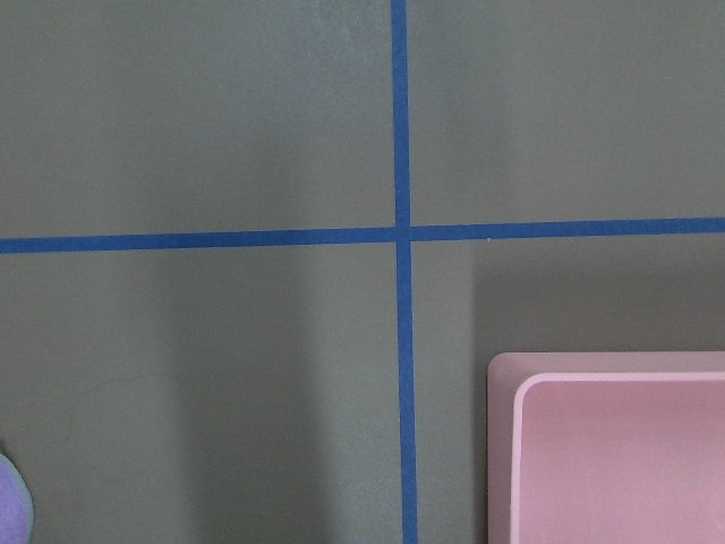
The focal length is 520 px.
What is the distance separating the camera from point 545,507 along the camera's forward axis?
35.0 centimetres

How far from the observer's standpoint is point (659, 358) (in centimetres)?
31.2

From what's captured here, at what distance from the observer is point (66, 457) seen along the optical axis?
0.360 m

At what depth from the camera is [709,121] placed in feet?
1.128

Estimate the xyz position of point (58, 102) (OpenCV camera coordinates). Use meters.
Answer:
(-0.207, -0.114, 0.354)

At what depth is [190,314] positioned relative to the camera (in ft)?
1.165

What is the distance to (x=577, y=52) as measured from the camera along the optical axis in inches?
13.58

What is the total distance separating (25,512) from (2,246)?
0.182m

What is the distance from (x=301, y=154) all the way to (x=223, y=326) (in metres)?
0.128

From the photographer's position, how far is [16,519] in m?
0.351

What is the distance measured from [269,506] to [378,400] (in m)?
0.104

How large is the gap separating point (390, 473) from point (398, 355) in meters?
0.080

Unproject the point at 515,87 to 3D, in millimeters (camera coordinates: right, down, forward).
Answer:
(101, -121, 346)

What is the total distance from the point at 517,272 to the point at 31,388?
1.118ft

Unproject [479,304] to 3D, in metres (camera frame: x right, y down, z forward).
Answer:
(0.078, 0.023, 0.350)

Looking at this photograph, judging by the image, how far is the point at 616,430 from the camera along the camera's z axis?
34.8cm

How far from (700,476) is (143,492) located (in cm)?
37.6

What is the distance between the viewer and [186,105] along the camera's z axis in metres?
0.352
